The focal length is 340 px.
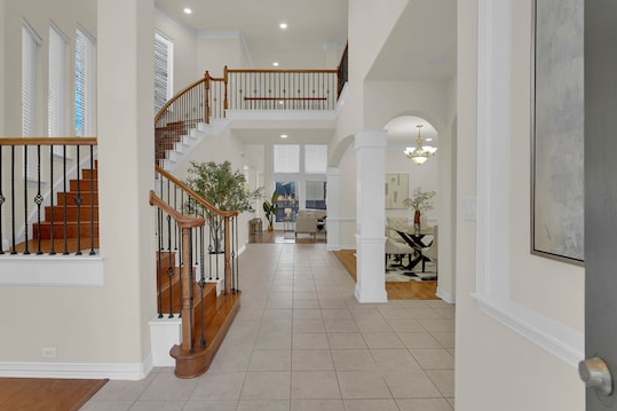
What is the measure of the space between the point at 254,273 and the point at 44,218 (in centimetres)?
331

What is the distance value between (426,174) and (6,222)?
32.1 feet

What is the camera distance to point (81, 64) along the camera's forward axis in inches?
205

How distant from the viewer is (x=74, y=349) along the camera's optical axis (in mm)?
2525

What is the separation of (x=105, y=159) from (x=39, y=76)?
108 inches

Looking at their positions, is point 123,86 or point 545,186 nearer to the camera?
point 545,186

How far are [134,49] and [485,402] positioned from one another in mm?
3131

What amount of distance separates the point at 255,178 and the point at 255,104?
3802 millimetres

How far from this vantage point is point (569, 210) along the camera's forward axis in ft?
4.04

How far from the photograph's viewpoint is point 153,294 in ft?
9.15

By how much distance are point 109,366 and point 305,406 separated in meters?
1.49

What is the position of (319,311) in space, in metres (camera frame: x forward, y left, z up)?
(4.16, -0.13, -1.28)

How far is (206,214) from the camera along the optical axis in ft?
17.0

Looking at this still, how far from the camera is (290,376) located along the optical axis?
2648 mm

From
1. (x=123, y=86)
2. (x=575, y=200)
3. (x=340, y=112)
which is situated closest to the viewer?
(x=575, y=200)

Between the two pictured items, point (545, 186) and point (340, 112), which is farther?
point (340, 112)

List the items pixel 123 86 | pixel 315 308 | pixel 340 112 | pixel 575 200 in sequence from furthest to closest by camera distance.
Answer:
pixel 340 112
pixel 315 308
pixel 123 86
pixel 575 200

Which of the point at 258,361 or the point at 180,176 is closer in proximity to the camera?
the point at 258,361

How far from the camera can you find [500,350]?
1600mm

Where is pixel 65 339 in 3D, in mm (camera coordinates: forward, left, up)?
(2520, 1826, -1004)

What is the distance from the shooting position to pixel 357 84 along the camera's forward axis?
4814 mm

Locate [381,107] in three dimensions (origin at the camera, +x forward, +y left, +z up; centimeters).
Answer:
(442, -95, 129)

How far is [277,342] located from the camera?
325 centimetres
